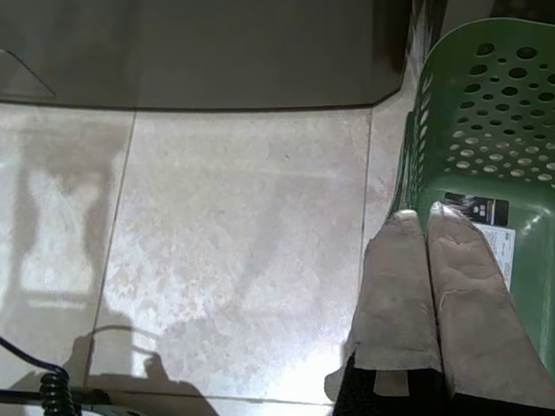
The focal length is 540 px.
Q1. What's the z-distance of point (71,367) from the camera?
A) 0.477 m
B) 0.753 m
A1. B)

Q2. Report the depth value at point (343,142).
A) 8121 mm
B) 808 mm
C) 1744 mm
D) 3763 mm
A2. B)

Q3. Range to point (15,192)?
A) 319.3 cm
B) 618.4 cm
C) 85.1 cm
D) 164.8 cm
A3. C)

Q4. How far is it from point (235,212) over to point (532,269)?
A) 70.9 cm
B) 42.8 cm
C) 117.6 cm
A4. B)

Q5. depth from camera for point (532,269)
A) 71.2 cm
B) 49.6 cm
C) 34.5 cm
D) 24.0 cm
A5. A)

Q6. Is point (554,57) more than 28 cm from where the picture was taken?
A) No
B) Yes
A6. B)

